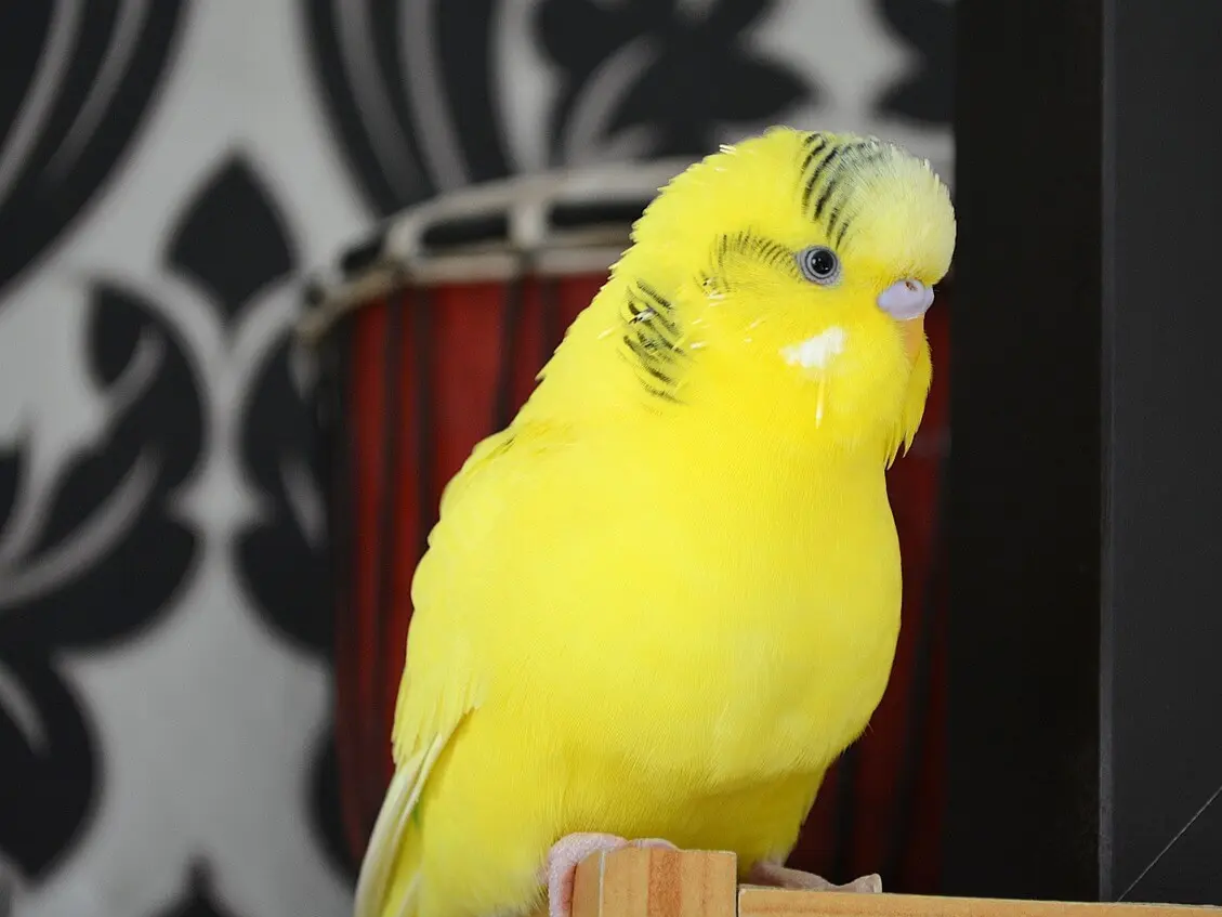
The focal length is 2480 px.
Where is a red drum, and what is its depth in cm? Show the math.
Pixel: (461, 383)
Edges: (329, 272), (933, 826)
Span in the image = √((933 - 329)² + (826 - 272)²) = 820 px
Physical span ≈ 18.0 cm
Depth = focal length · physical span / span in the image = 2480 · 18.0 / 820 = 54.4 cm
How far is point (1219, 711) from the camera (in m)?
0.415
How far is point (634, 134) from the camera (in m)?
0.658
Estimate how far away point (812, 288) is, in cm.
41.1
